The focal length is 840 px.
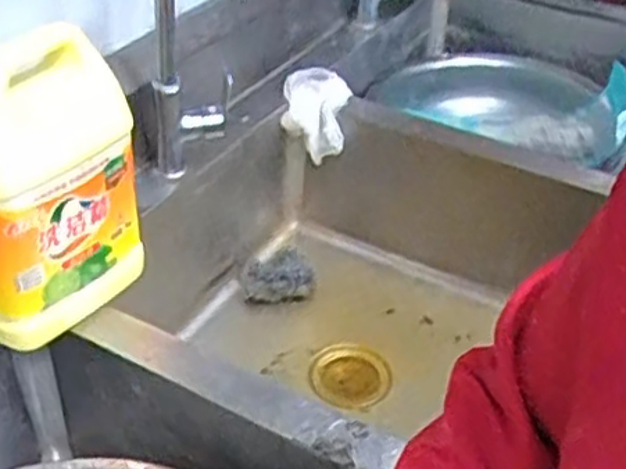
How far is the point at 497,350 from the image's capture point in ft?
1.431

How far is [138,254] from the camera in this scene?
0.954m

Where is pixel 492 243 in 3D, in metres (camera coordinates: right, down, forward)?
(0.308, 0.016, 1.445)

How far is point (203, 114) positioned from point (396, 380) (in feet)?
1.526

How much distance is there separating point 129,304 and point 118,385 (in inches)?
11.29

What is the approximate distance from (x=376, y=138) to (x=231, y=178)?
0.324 metres

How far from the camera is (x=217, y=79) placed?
4.451 ft

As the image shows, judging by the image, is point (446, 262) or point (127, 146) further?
point (446, 262)

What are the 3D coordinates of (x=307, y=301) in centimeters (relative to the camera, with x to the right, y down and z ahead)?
(-0.9, 10.7, 134.1)

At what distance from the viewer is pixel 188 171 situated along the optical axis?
1.165m

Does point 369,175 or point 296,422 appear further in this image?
point 369,175

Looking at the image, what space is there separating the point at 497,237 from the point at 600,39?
612mm

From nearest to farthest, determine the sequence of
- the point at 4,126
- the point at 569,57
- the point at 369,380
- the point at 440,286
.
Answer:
the point at 4,126 → the point at 369,380 → the point at 440,286 → the point at 569,57

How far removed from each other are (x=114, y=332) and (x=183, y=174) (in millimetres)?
322

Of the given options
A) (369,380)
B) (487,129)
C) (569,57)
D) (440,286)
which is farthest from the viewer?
(569,57)

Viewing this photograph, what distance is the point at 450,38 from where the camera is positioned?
1.857 meters

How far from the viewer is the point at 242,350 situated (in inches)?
48.73

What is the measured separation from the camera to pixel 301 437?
0.794 meters

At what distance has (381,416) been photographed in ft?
3.719

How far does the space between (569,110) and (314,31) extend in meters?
0.521

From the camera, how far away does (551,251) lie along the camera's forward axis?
1.436 m

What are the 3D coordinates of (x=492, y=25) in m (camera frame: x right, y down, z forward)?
(0.398, -0.464, 1.867)
